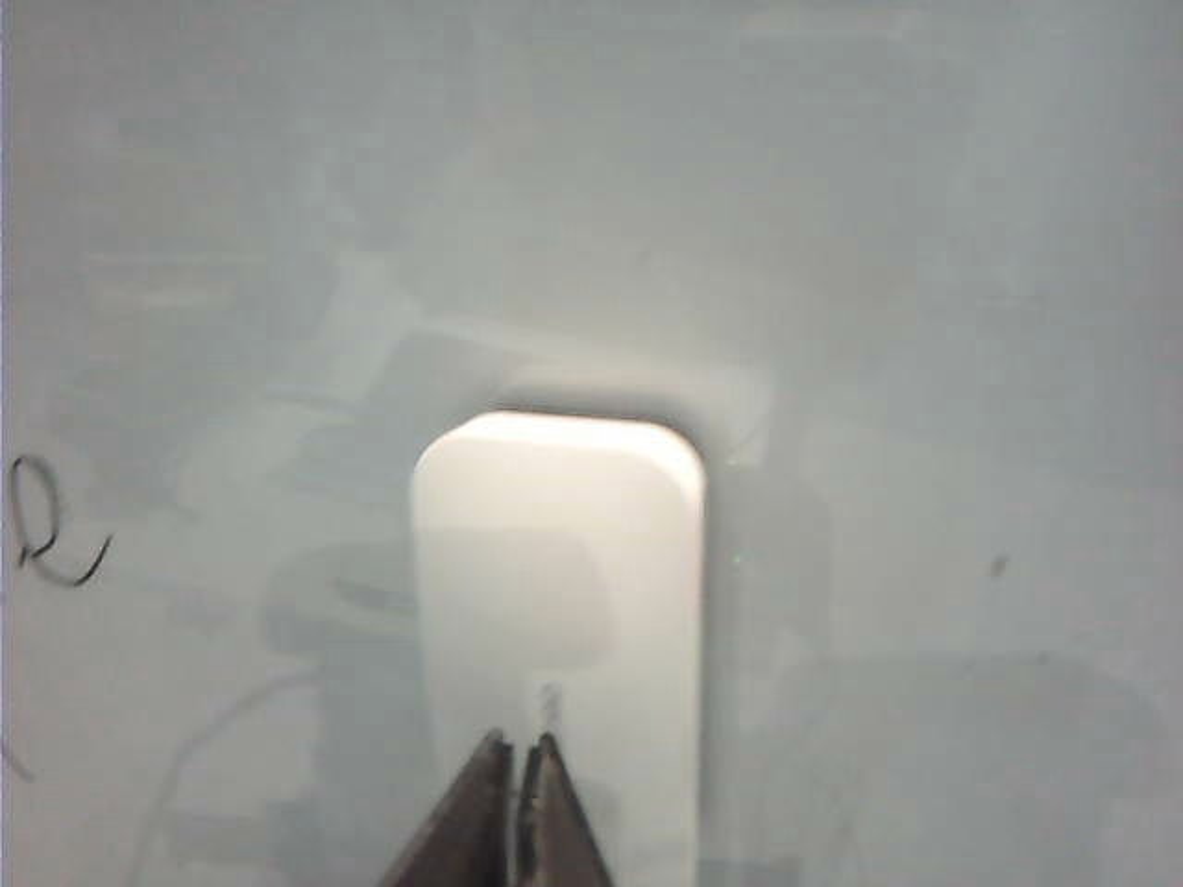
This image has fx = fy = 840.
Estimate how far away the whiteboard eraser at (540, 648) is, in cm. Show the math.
Actual size ~ 6.3 cm
Opposite edges: (422, 647), (701, 651)
Size in the image = sqrt((701 - 422)**2 + (651 - 647)**2) = 279 px
Distance from the camera = focal length * actual size / size in the image = 840 * 6.3 / 279 = 19.0 cm
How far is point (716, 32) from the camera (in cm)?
15.2
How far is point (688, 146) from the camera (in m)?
0.161
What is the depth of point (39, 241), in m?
0.198
